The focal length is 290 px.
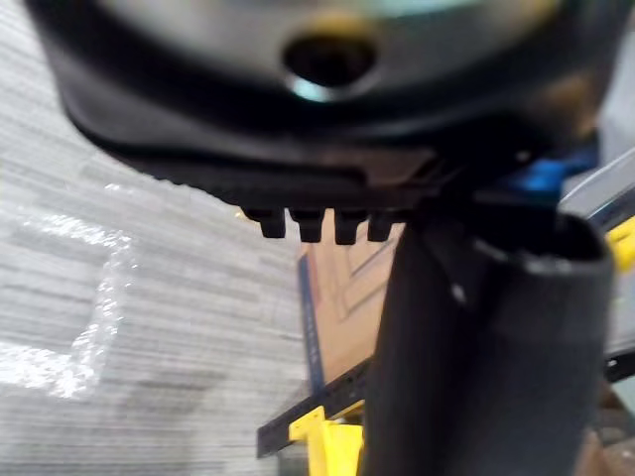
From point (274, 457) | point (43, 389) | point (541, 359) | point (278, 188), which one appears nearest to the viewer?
point (541, 359)

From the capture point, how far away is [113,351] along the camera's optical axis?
22.97 inches

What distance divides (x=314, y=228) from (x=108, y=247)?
0.763 meters

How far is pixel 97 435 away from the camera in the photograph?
19.87 inches

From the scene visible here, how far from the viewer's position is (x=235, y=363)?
714 mm

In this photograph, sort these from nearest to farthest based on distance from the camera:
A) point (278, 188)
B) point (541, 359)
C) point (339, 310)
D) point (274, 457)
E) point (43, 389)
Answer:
1. point (541, 359)
2. point (278, 188)
3. point (43, 389)
4. point (274, 457)
5. point (339, 310)

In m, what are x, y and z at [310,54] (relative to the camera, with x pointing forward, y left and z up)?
(0.042, 0.003, 0.028)

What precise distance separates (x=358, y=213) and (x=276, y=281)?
2.784ft

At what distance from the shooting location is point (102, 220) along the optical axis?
0.712 metres

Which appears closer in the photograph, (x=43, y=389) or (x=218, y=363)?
(x=43, y=389)

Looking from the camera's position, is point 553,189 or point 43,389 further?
point 43,389

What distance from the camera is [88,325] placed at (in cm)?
58.3

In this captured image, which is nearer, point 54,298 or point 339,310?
point 54,298

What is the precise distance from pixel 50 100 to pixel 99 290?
599mm

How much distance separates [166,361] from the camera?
629 millimetres

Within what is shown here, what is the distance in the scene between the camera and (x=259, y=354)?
0.760 meters

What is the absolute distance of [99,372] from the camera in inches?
21.79

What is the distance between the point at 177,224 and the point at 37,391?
0.465 m

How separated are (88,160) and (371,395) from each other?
995 millimetres

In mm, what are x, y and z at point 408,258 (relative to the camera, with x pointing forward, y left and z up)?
(63, -17, -1)

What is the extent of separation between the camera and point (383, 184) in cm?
6.1

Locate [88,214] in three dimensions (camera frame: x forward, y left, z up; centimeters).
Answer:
(69.9, 56.8, 9.4)

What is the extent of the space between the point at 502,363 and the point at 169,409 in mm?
704
